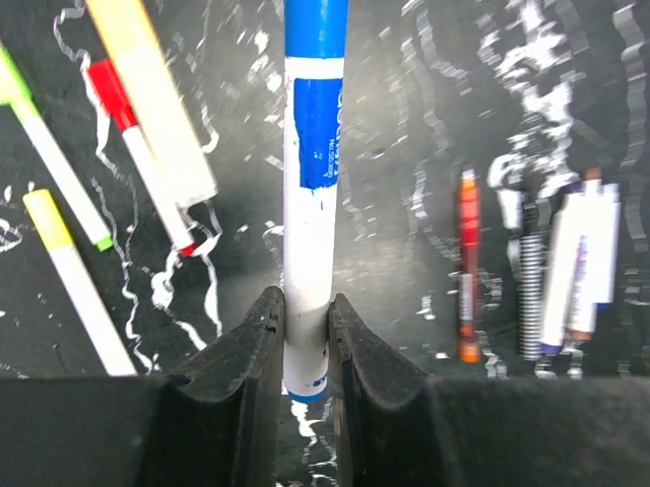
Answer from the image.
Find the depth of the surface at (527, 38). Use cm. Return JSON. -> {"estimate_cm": 26.6}
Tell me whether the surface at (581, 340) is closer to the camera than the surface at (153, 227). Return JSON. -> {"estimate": false}
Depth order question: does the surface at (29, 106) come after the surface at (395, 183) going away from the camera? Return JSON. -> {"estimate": false}
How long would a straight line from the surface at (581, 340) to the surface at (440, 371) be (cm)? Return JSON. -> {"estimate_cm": 10.6}
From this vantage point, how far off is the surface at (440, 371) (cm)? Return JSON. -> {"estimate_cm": 28.9}
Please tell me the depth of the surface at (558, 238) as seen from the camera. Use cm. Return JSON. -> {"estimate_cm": 28.4}
